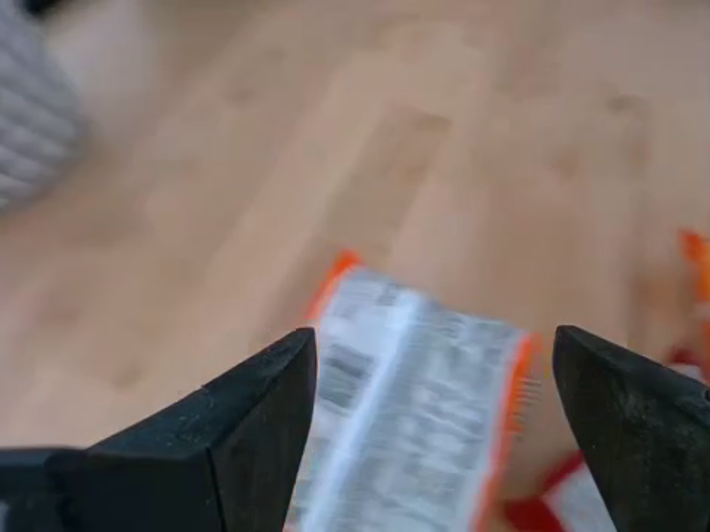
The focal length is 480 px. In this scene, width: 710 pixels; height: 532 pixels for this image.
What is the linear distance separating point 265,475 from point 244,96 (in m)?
0.331

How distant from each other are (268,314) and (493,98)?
0.232 meters

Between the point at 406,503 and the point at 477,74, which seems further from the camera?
the point at 477,74

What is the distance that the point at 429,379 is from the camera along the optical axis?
210 millimetres

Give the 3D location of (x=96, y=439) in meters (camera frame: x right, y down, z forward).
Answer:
(-0.121, 0.082, 0.234)

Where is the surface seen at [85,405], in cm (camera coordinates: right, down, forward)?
(-13.1, 6.8, 24.2)

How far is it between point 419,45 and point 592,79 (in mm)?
141

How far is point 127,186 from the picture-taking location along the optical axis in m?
0.318

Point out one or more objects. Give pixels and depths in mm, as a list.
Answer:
- orange-white packet (413,392): 207 mm

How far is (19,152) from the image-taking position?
290 millimetres

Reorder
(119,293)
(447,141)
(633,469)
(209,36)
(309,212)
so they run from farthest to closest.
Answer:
1. (209,36)
2. (447,141)
3. (309,212)
4. (119,293)
5. (633,469)

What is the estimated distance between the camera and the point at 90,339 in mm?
261

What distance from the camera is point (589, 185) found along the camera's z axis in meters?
0.306

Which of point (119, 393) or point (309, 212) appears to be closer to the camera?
point (119, 393)

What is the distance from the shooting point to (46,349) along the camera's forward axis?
0.850 feet

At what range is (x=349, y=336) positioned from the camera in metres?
0.223

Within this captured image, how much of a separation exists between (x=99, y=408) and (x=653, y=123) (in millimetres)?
398

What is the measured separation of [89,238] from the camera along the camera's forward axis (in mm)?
296
